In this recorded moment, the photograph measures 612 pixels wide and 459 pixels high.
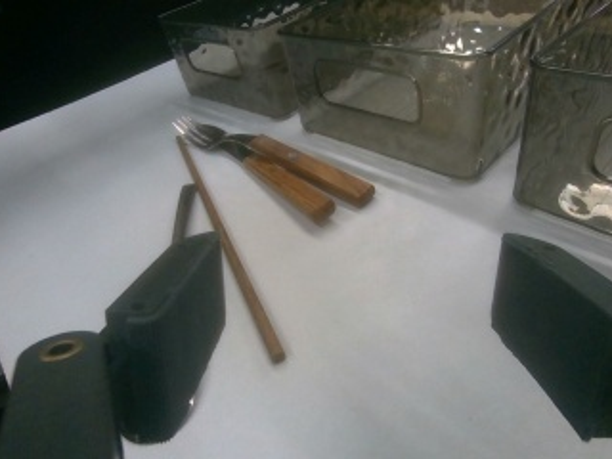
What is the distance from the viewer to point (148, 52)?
551 millimetres

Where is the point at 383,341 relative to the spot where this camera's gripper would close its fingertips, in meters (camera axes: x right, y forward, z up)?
(0.021, 0.067, -0.042)

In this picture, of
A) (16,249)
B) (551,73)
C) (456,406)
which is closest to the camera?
(456,406)

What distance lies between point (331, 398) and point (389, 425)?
0.080ft

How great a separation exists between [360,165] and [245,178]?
0.267ft

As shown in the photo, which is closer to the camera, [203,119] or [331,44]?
[331,44]

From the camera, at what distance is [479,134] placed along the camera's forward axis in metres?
0.23

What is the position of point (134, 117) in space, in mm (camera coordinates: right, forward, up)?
(-172, 424, 113)

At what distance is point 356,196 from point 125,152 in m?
0.23

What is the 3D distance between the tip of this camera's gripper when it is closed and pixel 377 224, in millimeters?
126

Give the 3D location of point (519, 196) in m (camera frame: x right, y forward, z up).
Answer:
(0.116, 0.220, 0.018)

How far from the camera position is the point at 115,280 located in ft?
0.80

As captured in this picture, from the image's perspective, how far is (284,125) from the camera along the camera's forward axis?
34.8cm

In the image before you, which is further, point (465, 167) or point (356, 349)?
point (465, 167)

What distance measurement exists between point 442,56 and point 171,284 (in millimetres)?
184

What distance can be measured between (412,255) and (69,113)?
42.7 centimetres

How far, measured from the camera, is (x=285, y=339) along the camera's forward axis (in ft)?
0.62

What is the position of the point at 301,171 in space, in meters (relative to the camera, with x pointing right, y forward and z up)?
(-0.003, 0.267, 0.037)

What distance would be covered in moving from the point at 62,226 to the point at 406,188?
0.782ft

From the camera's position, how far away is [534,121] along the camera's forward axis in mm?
191

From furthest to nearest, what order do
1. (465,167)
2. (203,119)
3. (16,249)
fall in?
1. (203,119)
2. (16,249)
3. (465,167)

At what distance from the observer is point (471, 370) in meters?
0.16

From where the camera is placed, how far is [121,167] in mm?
349

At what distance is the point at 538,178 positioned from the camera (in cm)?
20.4

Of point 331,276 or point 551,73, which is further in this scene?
point 331,276

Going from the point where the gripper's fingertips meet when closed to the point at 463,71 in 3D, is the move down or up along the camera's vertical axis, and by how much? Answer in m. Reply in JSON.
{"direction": "up", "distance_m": 0.084}

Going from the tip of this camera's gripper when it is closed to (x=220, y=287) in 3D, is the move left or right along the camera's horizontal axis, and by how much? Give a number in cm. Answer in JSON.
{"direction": "left", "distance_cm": 3.2}
